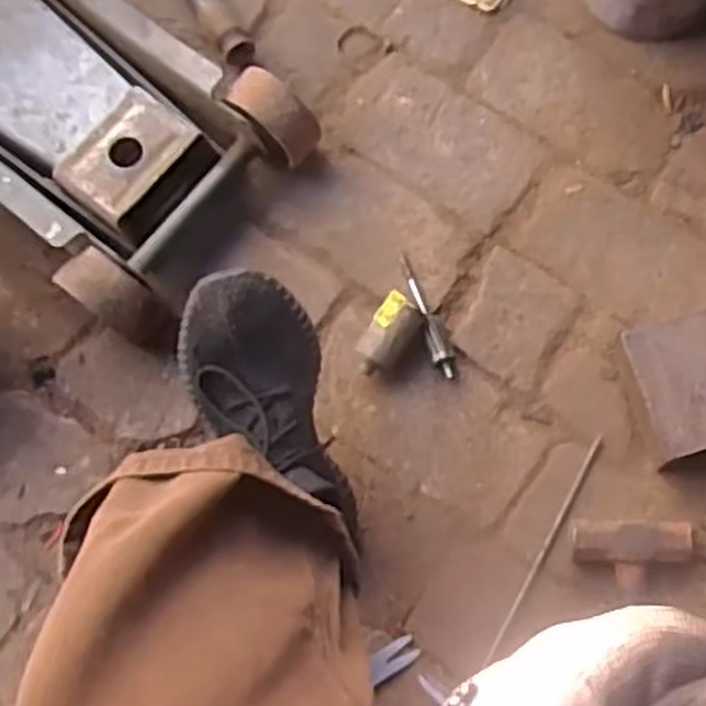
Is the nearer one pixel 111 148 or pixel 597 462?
pixel 597 462

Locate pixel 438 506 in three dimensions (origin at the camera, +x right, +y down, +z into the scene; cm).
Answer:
(7.9, 13.9, 75.6)

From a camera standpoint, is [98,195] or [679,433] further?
[98,195]

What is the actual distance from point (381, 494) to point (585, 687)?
0.581m

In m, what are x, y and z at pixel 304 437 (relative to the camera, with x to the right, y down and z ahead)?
(-0.033, 0.065, 0.652)

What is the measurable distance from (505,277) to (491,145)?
13.8 centimetres

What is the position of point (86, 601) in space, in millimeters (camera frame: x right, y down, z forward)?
(-115, 111, 397)

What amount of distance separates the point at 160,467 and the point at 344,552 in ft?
0.456

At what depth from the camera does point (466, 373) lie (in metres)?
0.779

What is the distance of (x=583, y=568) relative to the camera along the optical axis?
2.325ft

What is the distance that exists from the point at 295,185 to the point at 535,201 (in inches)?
9.26

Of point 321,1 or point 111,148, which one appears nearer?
point 111,148

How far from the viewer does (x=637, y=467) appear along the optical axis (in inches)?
28.85

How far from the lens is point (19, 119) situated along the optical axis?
84.6 centimetres

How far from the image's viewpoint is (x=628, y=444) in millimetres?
739

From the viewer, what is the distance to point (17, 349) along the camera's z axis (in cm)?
86.5

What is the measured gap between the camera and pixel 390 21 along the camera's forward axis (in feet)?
2.938

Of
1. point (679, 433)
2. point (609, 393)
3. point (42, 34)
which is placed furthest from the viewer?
point (42, 34)

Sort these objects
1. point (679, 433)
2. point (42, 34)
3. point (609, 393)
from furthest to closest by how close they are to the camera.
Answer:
point (42, 34) > point (609, 393) > point (679, 433)

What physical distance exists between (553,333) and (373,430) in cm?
19.1

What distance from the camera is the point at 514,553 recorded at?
728 millimetres

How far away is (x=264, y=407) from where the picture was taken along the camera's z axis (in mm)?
649

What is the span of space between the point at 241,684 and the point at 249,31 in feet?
2.317
